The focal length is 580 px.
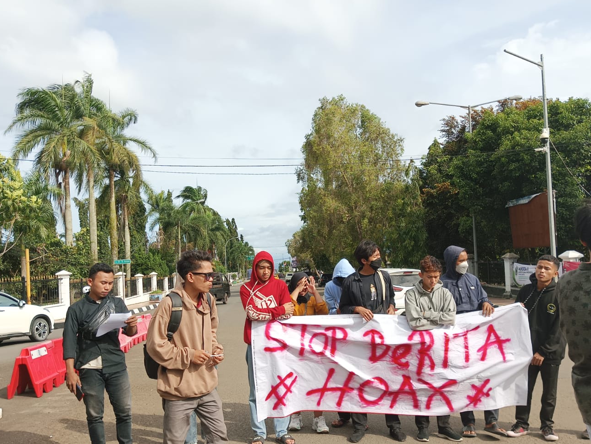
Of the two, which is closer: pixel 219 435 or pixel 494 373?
pixel 219 435

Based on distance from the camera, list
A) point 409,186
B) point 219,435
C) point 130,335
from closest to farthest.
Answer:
point 219,435, point 130,335, point 409,186

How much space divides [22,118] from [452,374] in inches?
1271

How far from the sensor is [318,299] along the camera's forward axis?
258 inches

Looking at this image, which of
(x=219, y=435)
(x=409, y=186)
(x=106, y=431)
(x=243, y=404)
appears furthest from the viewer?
(x=409, y=186)

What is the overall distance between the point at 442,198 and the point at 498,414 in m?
31.8

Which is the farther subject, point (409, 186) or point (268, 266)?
point (409, 186)

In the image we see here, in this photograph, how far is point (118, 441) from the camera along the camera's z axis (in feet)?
17.1

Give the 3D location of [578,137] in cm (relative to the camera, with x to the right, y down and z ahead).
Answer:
(1364, -403, 2810)

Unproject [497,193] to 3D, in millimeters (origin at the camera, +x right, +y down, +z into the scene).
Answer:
(10634, -1513, 30655)

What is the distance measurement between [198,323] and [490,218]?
29.8m

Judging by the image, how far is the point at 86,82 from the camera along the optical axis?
35.4 m

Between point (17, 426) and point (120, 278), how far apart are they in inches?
1059

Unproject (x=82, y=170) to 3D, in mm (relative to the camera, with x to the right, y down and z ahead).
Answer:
(-11861, -2870, 32829)

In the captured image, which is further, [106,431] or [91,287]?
[106,431]

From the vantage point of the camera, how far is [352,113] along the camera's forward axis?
127 feet

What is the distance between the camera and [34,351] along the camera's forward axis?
8.45 metres

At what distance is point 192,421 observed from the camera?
5410mm

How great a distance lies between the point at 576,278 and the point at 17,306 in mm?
15712

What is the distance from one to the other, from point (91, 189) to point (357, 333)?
96.6ft

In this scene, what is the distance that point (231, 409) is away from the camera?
7088 mm

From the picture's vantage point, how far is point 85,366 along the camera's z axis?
198 inches

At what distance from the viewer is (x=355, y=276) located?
5.98 meters
